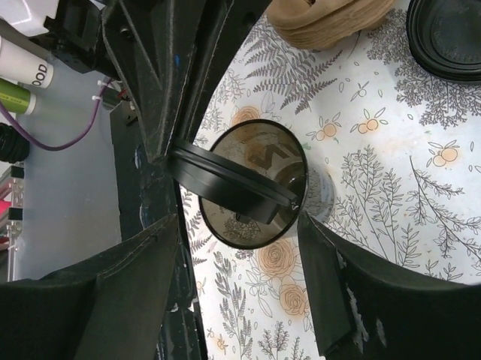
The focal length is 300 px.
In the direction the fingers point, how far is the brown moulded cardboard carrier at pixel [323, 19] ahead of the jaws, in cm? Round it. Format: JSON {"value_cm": 15}
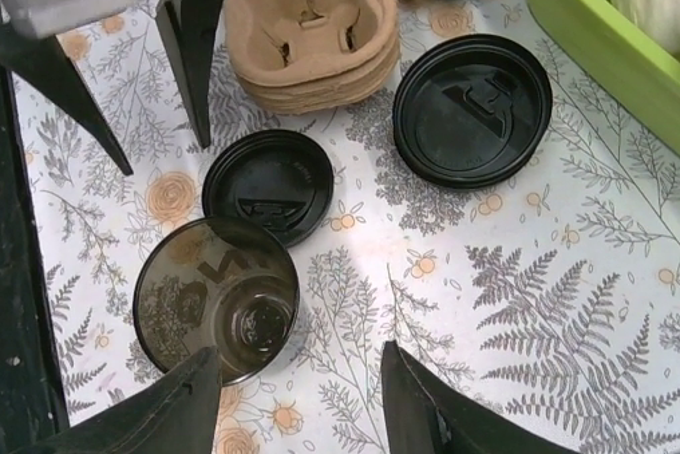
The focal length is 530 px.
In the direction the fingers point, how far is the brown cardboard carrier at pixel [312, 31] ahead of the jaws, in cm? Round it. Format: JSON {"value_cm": 29}
